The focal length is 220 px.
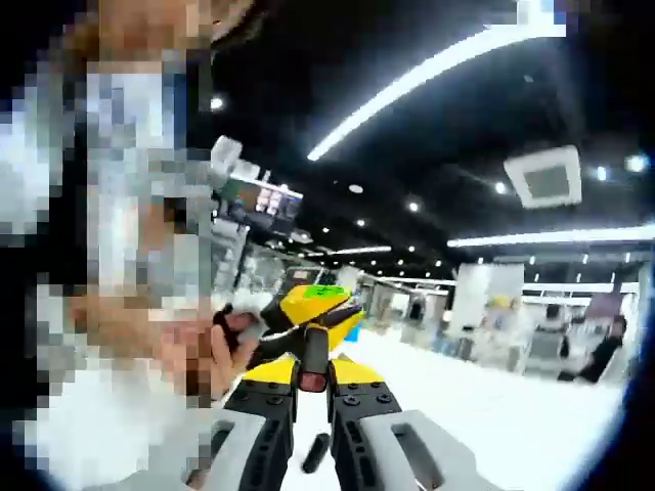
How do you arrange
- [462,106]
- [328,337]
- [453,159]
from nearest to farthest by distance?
[328,337]
[462,106]
[453,159]

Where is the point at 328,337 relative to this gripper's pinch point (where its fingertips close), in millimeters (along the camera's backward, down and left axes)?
(-18, 0, 4)

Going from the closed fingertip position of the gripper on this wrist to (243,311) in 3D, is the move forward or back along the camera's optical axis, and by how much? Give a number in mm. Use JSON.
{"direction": "forward", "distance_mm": 52}

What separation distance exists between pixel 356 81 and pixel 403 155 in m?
1.193

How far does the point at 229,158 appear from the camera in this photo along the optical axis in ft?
7.650

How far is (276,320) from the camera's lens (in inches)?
6.65

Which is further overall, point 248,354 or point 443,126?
point 443,126

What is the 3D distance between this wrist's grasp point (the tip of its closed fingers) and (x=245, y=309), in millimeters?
92

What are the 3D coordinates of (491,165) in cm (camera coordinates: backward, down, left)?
(-180.9, -114.0, -213.0)

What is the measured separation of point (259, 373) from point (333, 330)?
8.1 centimetres

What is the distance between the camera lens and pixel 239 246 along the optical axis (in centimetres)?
248.4

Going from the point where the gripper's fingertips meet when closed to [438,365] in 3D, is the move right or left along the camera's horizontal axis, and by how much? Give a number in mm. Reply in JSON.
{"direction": "right", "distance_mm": 491}

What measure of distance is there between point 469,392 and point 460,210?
3.393 meters

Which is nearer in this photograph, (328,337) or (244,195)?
(328,337)

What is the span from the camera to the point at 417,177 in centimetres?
273.3

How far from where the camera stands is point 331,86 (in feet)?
5.936

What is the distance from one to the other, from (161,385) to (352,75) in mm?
2530

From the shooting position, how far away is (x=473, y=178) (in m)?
2.202

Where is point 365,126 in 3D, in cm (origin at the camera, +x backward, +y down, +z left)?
(-223.1, -161.1, -59.2)

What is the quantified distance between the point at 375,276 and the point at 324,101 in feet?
14.722

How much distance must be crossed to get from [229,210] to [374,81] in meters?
1.895

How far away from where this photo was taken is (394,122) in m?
2.005

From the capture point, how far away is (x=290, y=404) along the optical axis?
0.220ft

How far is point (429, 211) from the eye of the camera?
10.963 ft

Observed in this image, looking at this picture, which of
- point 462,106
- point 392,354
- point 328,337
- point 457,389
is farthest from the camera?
point 462,106

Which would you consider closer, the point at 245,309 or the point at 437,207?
the point at 245,309

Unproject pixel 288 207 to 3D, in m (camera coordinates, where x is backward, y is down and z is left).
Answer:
(-1.746, -0.425, 0.242)
